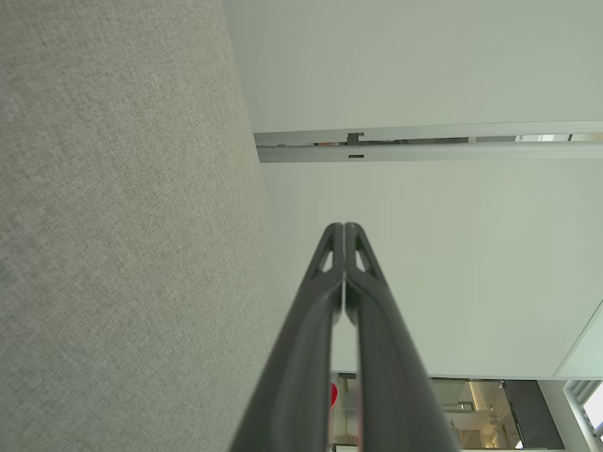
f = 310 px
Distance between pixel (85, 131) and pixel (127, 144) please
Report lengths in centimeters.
2.6

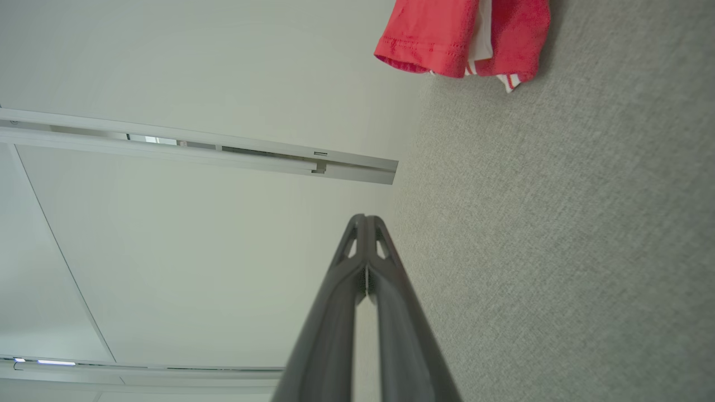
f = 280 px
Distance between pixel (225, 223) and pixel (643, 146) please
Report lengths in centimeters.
63.1

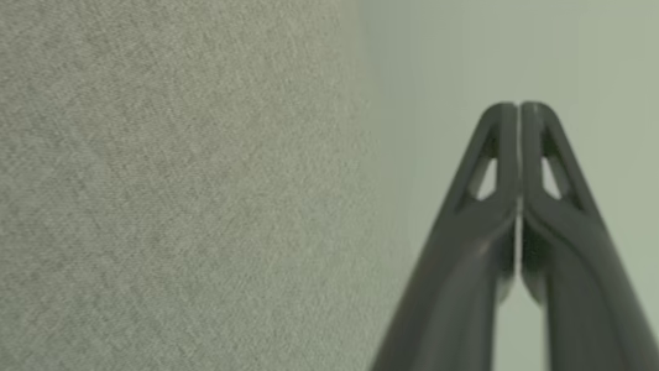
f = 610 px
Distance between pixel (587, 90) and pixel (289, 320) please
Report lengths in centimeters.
54.6

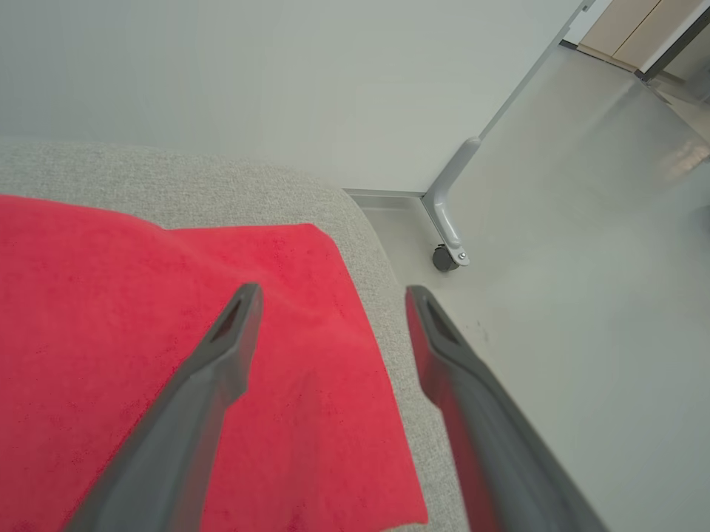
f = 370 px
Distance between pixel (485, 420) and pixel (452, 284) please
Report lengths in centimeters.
84.2

